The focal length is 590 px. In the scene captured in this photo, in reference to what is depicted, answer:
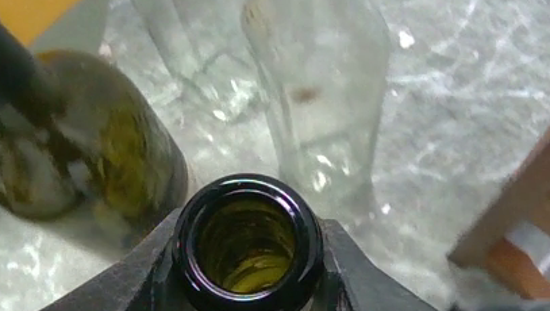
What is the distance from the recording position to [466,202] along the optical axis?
15.81 inches

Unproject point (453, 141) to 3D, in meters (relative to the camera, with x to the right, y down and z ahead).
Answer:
(0.128, -0.010, 0.419)

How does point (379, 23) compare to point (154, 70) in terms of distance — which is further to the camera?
point (154, 70)

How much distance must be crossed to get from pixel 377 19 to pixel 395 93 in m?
0.20

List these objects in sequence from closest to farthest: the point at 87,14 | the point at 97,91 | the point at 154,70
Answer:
1. the point at 97,91
2. the point at 87,14
3. the point at 154,70

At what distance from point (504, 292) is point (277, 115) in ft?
0.68

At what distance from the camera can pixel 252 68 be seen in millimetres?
449

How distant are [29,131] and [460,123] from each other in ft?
1.02

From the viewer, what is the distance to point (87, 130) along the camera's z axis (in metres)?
0.22

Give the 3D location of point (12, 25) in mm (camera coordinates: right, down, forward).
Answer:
(-156, -78, 349)

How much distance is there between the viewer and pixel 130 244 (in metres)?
0.27

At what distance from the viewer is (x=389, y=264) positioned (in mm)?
391

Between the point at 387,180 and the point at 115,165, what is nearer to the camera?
the point at 115,165

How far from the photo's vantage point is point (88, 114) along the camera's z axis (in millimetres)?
216

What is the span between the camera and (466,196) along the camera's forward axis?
0.40 m

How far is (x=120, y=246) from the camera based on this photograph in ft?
0.89

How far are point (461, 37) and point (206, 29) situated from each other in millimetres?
213

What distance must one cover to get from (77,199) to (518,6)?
373 mm

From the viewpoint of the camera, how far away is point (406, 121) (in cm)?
42.8

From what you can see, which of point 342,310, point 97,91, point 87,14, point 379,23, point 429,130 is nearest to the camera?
point 342,310

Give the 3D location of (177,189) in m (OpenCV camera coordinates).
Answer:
(-0.047, 0.017, 0.283)

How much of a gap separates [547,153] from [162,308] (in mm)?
159

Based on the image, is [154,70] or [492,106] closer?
[492,106]
